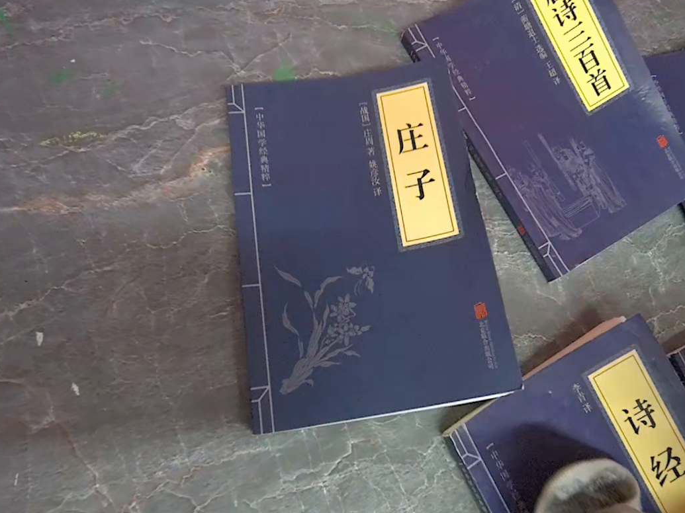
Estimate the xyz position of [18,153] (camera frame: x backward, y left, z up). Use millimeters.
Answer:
(-246, 169, 49)

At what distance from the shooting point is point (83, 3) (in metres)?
0.286

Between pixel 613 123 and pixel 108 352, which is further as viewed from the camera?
pixel 613 123

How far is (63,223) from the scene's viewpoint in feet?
0.777

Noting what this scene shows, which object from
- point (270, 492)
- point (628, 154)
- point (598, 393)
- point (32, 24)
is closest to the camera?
point (270, 492)

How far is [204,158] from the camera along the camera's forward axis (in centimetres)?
26.4

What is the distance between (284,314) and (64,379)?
106mm

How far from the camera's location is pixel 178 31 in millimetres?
292

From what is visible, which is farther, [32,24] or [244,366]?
[32,24]

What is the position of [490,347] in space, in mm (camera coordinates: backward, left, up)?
(-213, -73, -42)

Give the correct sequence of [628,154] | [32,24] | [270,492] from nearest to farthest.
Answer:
[270,492], [32,24], [628,154]

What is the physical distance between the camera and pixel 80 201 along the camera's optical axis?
0.243 metres

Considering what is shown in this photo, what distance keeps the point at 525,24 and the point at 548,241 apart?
0.472 feet

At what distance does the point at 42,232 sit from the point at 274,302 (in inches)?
4.77

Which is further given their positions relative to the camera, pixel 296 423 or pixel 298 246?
pixel 298 246

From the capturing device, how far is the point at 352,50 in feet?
1.022

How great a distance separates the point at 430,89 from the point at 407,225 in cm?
8.0

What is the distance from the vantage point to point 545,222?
0.282 m

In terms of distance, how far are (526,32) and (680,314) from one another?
205 millimetres

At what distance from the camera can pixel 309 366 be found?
22.0 centimetres

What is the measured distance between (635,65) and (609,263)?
5.00 inches

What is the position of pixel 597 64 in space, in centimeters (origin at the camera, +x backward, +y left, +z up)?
(-31.0, -17.4, 12.0)

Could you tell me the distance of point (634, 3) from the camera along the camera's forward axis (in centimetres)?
38.6
